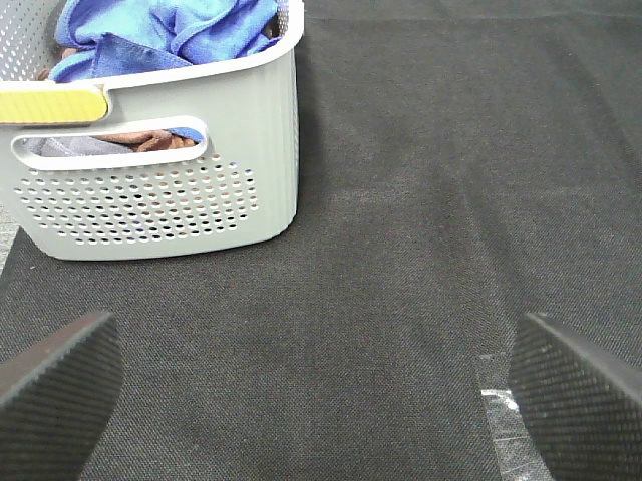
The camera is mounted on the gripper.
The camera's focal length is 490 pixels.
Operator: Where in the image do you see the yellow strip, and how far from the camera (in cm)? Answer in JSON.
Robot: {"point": [50, 104], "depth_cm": 28.4}
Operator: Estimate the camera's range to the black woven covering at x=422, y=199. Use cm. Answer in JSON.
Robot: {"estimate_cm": 47.9}
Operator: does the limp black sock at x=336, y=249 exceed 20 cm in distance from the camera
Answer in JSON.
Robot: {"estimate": null}
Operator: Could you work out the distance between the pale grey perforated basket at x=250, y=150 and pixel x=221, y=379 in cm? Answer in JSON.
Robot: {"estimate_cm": 17.0}
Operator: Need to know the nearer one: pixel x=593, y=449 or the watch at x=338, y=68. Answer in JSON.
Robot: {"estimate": null}
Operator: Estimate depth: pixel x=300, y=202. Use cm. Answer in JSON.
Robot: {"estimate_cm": 47.8}
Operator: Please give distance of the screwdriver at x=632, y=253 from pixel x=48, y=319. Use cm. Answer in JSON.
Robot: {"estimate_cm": null}
